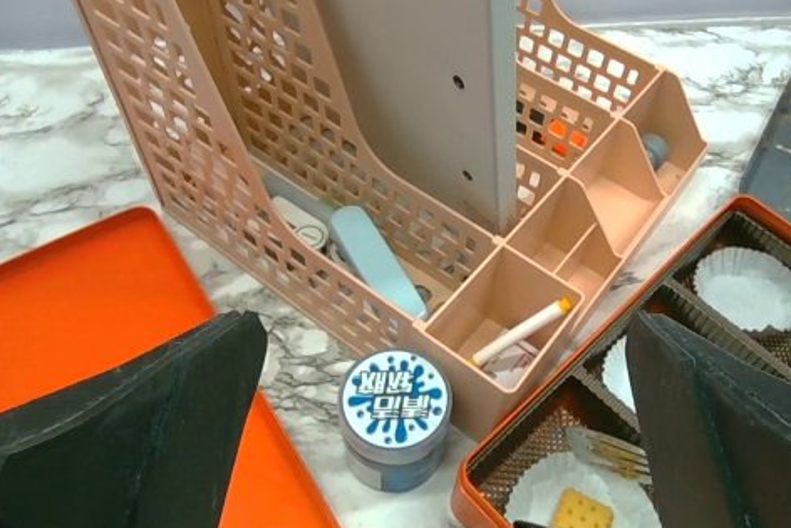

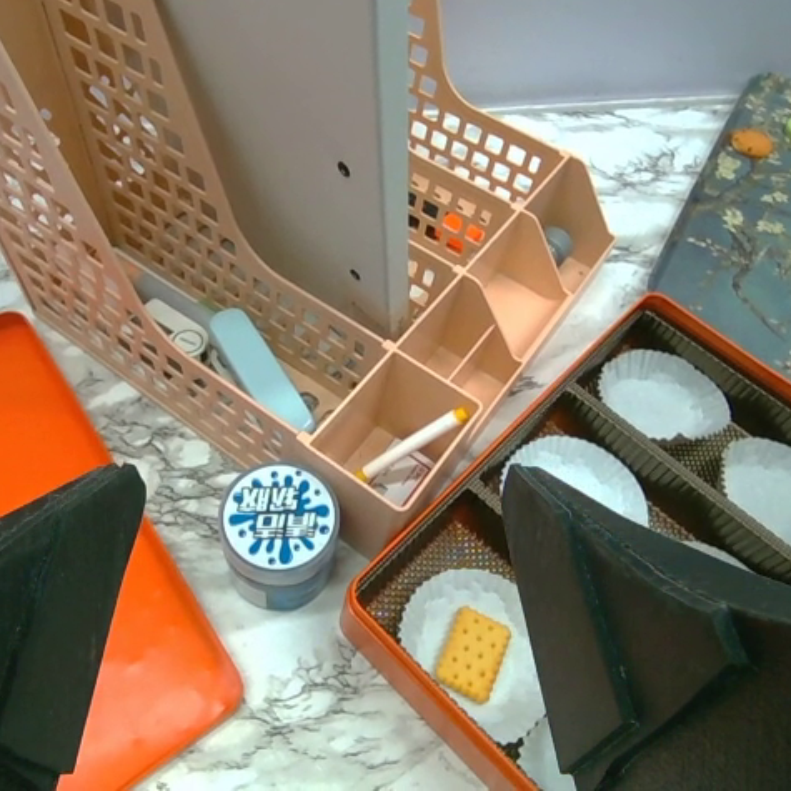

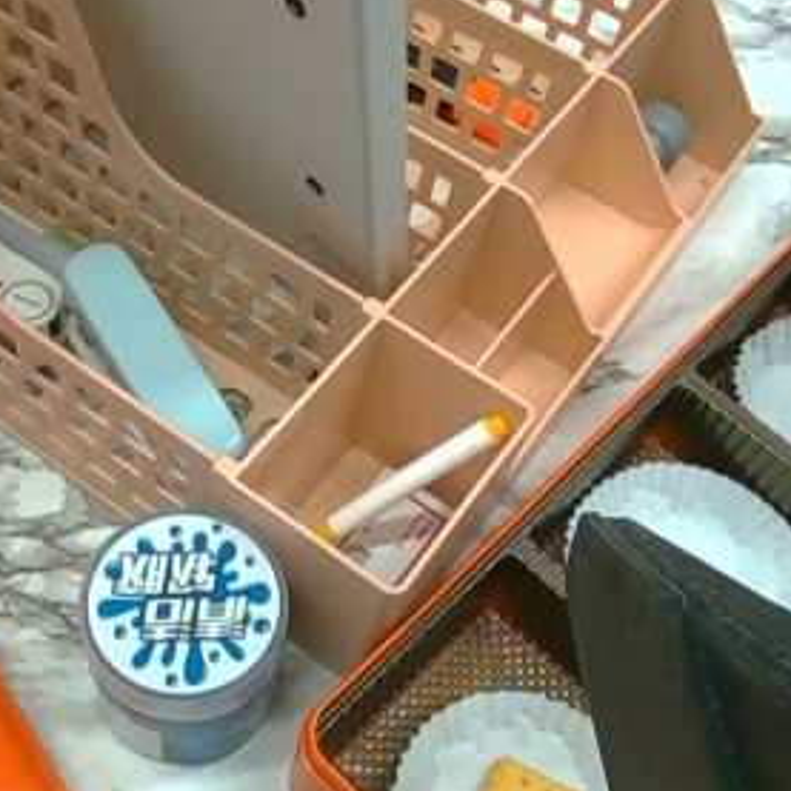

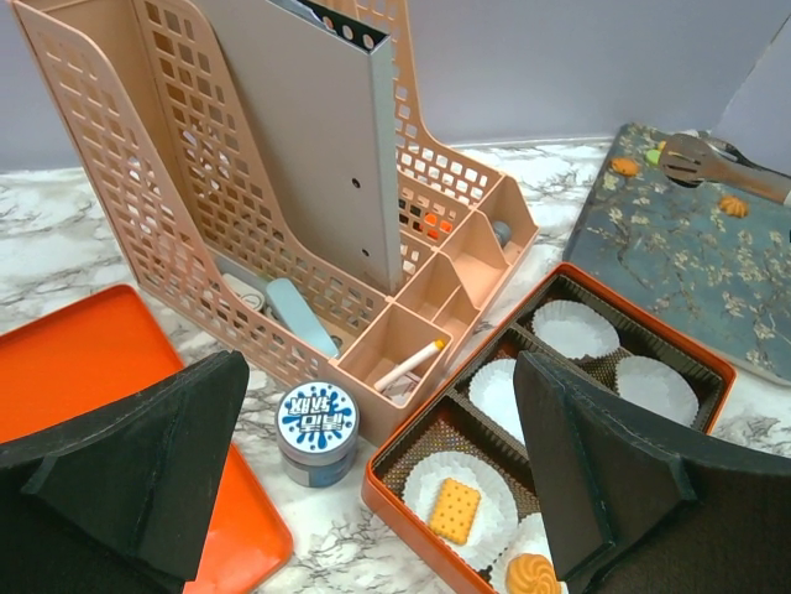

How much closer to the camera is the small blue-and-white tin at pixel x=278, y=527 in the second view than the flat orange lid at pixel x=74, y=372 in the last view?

9.5 cm.

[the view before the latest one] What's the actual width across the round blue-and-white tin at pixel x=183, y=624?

5.9 cm.

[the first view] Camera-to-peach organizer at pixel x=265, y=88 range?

46.6 cm.

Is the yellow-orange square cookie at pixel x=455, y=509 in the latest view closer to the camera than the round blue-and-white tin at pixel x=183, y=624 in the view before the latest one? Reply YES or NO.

NO.

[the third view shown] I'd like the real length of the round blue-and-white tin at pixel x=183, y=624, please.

8.3 cm.

